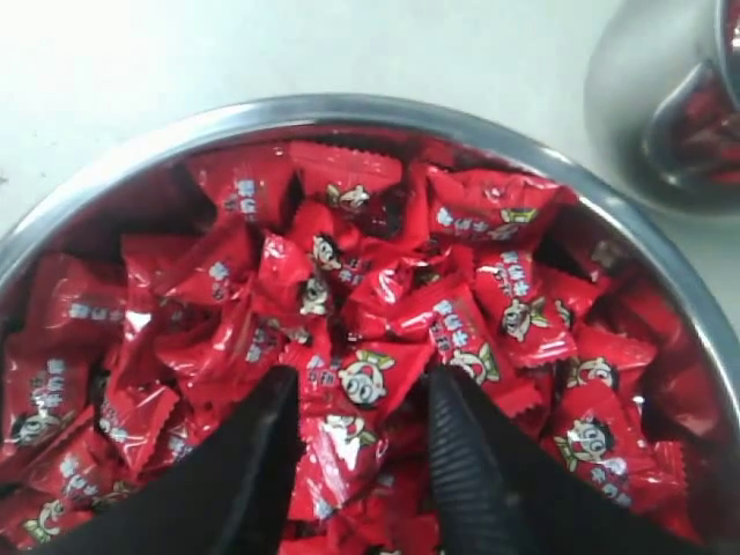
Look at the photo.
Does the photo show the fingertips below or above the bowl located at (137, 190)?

Below

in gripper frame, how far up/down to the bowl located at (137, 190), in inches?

1.3 inches up

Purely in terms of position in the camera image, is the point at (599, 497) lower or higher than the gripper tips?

Lower

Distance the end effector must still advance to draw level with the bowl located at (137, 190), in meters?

0.049 meters

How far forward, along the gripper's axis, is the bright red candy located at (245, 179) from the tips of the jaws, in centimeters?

5.3 centimeters

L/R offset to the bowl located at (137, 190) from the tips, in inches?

2.4 inches to the left

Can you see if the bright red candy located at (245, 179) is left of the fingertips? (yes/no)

Yes

